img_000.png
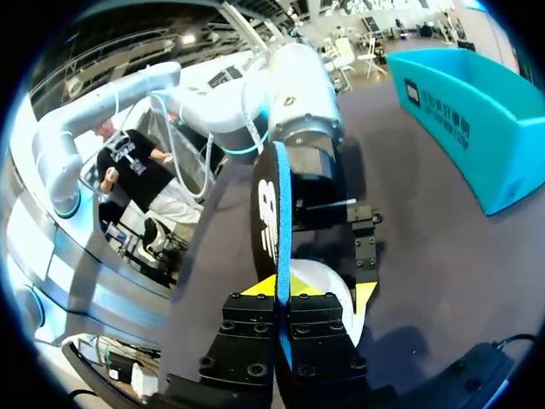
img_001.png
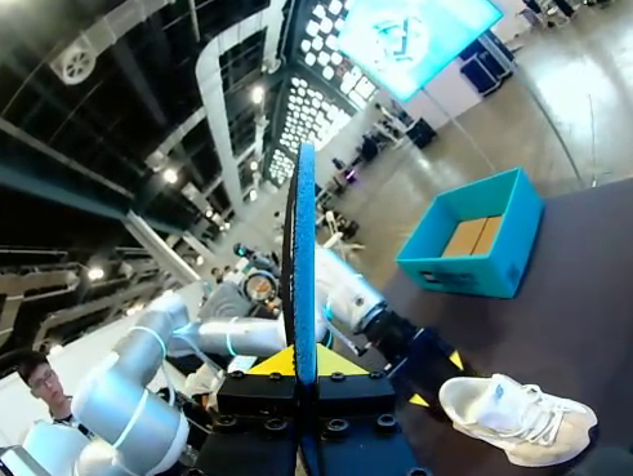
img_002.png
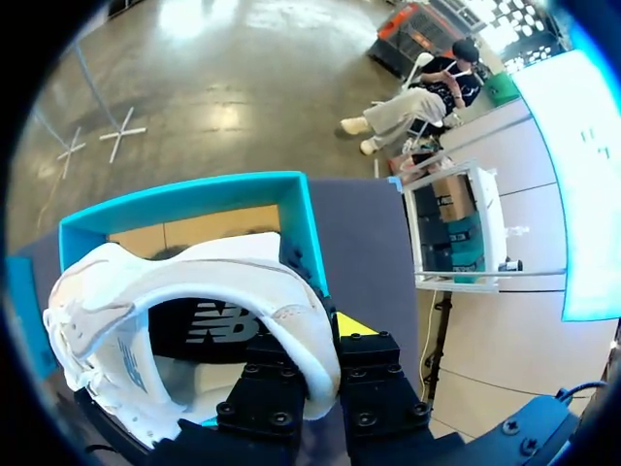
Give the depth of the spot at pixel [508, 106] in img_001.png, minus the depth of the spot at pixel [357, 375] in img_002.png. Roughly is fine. 298 centimetres
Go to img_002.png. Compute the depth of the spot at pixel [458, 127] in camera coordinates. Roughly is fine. about 157 centimetres
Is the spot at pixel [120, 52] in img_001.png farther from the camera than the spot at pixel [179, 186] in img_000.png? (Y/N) Y
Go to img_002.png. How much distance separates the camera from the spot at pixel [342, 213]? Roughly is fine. about 42 centimetres
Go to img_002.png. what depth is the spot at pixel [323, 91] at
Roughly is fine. about 139 centimetres
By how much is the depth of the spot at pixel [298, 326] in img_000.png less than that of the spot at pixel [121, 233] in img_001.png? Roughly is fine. 582 centimetres
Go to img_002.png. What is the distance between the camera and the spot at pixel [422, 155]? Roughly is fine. about 129 centimetres
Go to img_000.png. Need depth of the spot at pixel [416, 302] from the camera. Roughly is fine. about 13 centimetres
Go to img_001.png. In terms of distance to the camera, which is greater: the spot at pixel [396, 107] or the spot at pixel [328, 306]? the spot at pixel [396, 107]
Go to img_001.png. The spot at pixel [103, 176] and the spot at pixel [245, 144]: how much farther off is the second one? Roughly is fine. about 305 centimetres
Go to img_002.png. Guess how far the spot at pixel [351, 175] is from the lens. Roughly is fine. about 139 centimetres
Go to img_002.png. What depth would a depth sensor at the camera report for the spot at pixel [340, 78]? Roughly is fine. about 149 centimetres
